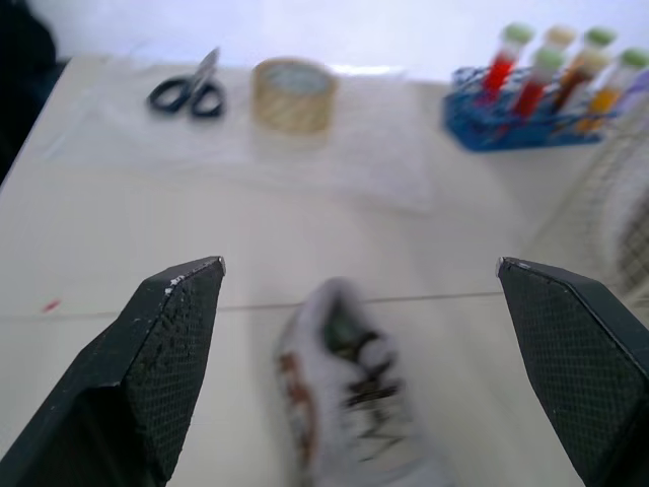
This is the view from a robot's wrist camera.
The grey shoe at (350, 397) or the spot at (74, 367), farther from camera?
the grey shoe at (350, 397)
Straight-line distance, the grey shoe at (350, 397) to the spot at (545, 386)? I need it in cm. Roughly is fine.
14 cm
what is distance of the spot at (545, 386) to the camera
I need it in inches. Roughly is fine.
3 in
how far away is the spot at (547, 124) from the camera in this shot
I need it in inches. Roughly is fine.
20 in
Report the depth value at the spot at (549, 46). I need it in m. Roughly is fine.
0.49 m
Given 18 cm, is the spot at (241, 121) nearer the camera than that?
no
